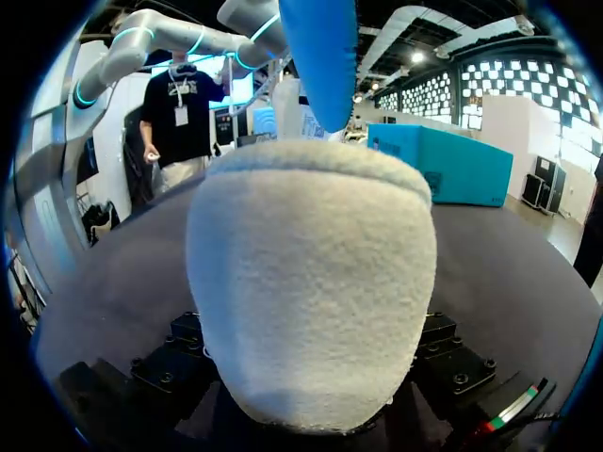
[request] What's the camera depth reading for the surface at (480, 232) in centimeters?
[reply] 23.6
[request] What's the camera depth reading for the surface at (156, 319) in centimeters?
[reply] 12.0
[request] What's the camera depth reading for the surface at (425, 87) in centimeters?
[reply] 470.4
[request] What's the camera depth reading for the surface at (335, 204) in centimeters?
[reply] 3.8
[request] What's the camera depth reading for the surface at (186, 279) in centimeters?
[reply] 16.8
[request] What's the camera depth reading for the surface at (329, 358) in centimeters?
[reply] 3.9
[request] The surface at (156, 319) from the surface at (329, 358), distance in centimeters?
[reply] 17.0
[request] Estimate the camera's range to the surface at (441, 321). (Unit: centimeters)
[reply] 6.4
